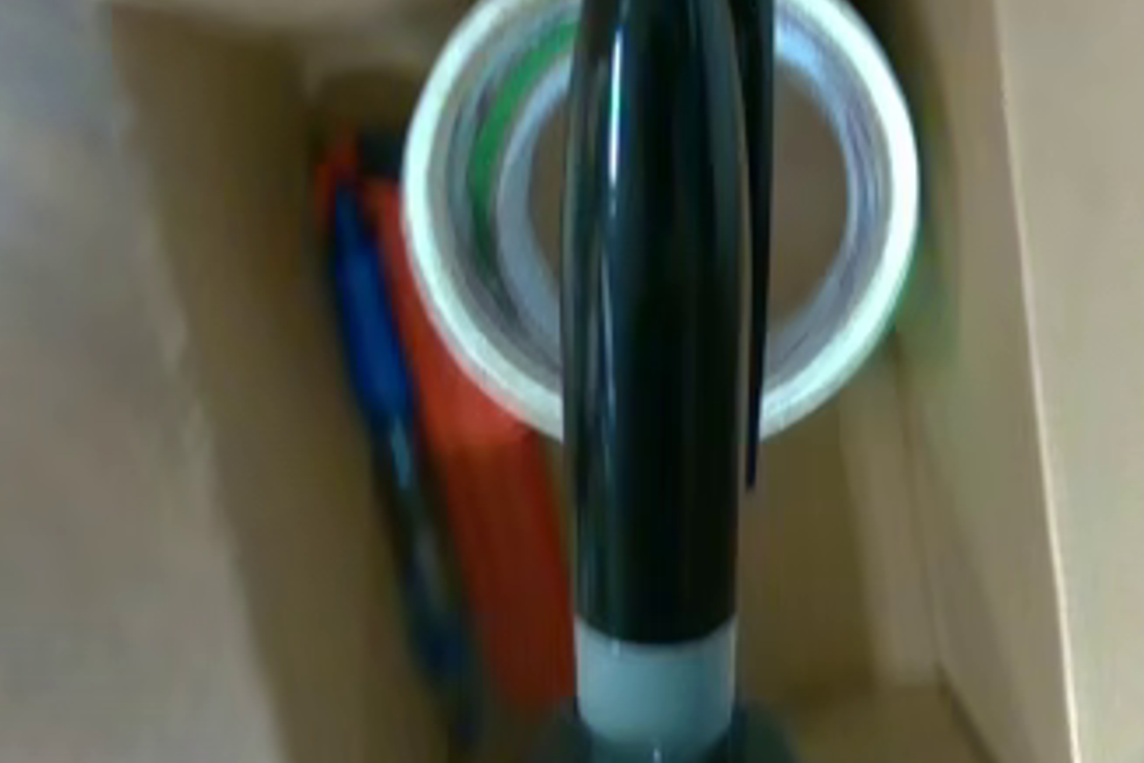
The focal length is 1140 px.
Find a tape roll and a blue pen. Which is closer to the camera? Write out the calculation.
Tape roll: at (488, 106), depth ≈ 20.9 cm
Blue pen: at (358, 274), depth ≈ 25.8 cm
Depths: 20.9 < 25.8
Closer to the camera: tape roll
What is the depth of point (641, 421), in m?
0.079
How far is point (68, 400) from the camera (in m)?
0.279
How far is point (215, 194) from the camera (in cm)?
20.3
